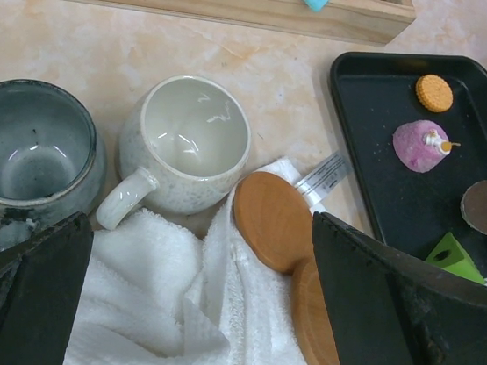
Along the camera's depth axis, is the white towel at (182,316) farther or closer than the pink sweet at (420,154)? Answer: Closer
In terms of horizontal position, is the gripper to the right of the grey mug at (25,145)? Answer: Yes
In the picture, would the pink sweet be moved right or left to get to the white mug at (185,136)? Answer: Left
